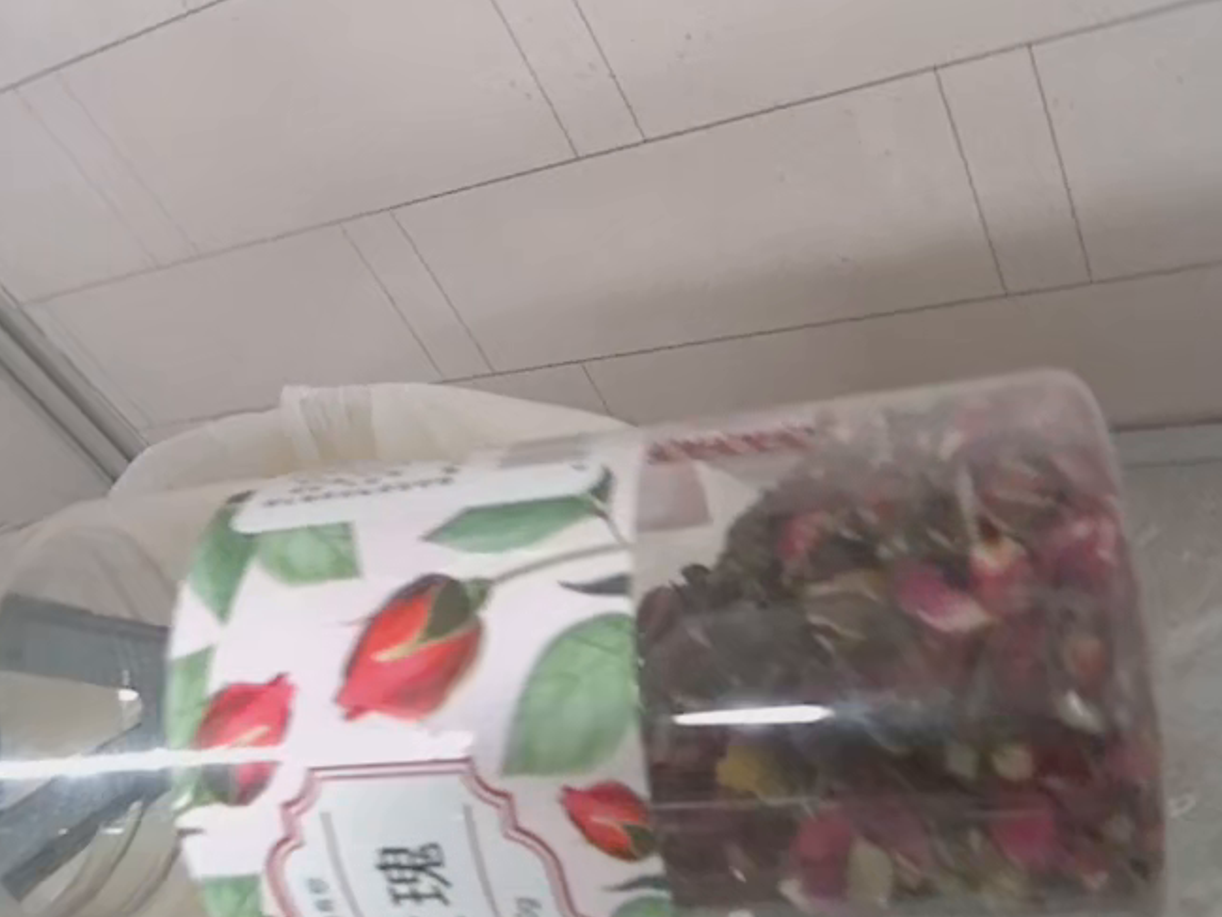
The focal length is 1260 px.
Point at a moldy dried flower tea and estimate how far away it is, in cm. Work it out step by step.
Position in the image: (900, 699)
Edge pixels: (640, 681), (1150, 650)
Span in pixels = sqrt((1150 - 640)^2 + (681 - 650)^2) = 511 px
True span: about 5.2 cm
Depth = focal length * true span / span in pixels = 1260 * 5.2 / 511 = 12.8 cm
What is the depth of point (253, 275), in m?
0.755
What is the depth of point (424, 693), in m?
0.147
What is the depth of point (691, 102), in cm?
57.0
